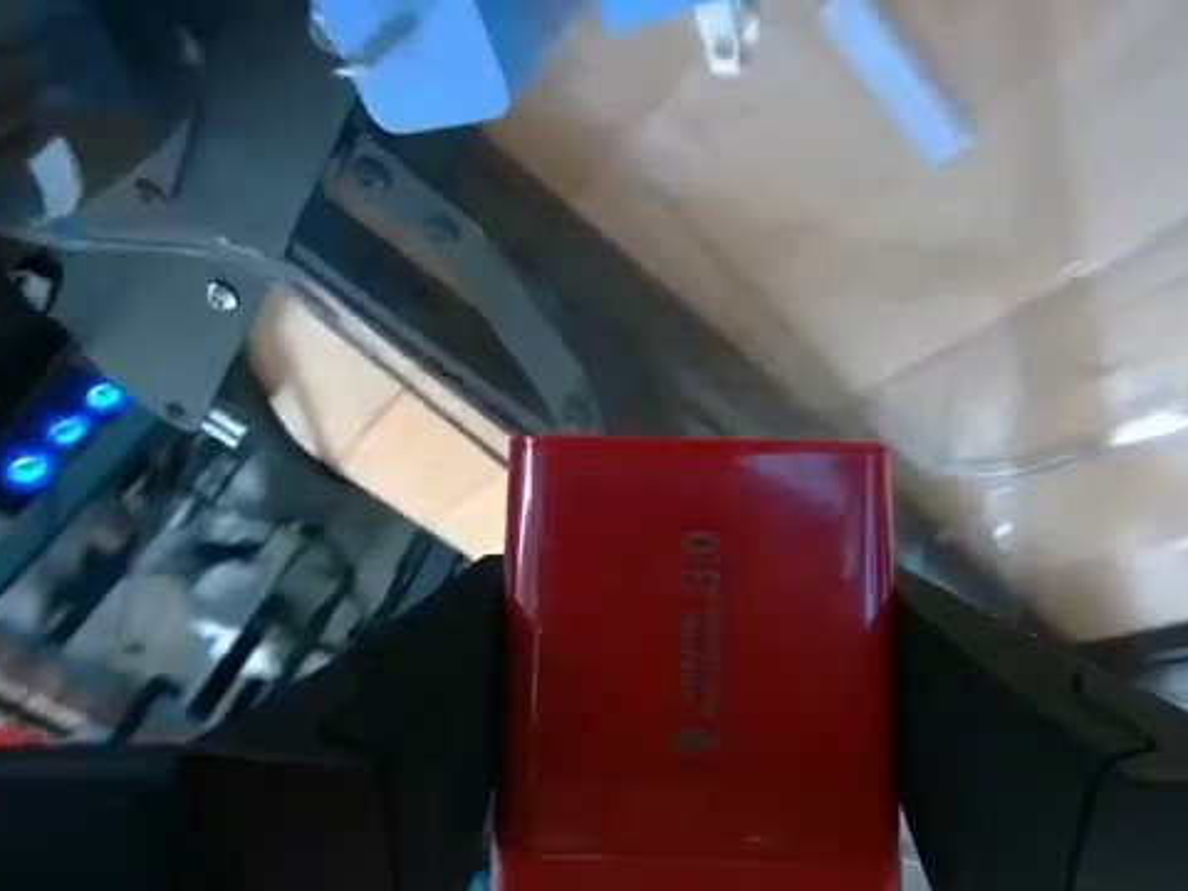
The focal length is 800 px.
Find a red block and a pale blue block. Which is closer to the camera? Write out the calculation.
Red block: at (696, 768), depth ≈ 8.6 cm
Pale blue block: at (862, 35), depth ≈ 15.6 cm
Comparison: 8.6 < 15.6
Closer: red block
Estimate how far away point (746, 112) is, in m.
0.175
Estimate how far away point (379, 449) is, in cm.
33.1
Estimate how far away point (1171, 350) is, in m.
0.185
